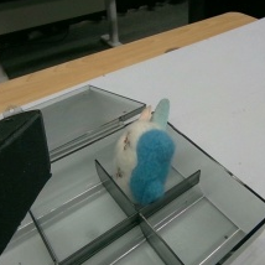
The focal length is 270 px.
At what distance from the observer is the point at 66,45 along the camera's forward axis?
1.95 m

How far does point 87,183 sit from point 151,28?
2079mm

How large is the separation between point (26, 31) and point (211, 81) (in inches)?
75.67

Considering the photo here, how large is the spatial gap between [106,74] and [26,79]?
119 millimetres

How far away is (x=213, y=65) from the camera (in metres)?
0.38

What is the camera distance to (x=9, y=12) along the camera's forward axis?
1524 millimetres

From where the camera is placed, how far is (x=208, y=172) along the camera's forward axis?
199mm

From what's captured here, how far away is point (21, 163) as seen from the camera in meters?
0.07

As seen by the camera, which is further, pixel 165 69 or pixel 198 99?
pixel 165 69

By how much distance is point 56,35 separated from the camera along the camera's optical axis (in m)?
2.07

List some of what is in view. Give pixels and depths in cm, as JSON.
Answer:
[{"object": "box", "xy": [242, 201], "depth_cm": 17.9}, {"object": "toy", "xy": [147, 161], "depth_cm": 19.0}]

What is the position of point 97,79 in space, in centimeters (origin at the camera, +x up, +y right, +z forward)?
(6.9, -4.5, 36.0)

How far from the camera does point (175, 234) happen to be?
19.6 centimetres

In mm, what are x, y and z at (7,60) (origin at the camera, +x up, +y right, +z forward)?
(466, -794, 1804)

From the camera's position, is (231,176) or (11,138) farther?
(231,176)

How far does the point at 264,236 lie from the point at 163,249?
0.08 metres

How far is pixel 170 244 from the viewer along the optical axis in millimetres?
191

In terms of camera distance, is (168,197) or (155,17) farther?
(155,17)
